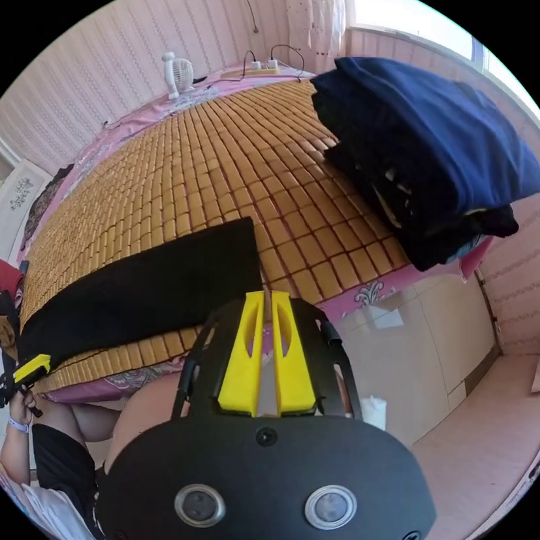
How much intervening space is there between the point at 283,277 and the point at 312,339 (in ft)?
0.36

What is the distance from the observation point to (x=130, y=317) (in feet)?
0.62

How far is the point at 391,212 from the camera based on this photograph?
0.15 meters

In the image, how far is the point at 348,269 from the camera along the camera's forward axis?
0.18 metres

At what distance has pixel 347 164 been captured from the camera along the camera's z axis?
0.720ft

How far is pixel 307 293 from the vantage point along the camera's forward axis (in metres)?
0.18

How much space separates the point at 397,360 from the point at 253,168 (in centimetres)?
74.1

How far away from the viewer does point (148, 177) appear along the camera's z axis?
0.31 m

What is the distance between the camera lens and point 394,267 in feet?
0.57

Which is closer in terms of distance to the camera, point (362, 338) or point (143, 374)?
point (143, 374)

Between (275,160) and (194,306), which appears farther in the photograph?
(275,160)

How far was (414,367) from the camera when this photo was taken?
0.50m

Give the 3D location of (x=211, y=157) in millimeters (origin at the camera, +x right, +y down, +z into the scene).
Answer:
(-104, -205, 291)

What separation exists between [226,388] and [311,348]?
0.129 feet

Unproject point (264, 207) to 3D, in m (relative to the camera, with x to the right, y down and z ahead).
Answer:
(-0.007, -0.078, 0.223)

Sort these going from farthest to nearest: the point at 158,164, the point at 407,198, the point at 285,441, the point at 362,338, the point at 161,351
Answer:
the point at 362,338
the point at 158,164
the point at 161,351
the point at 407,198
the point at 285,441

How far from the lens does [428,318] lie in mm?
560

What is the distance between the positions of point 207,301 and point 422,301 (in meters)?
0.81

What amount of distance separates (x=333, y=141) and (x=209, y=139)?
0.829ft

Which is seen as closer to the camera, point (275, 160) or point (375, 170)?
point (375, 170)

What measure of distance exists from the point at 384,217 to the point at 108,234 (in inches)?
17.46

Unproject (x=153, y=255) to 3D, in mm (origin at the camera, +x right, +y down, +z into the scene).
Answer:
(-157, -23, 218)

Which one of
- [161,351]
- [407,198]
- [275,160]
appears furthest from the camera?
[275,160]
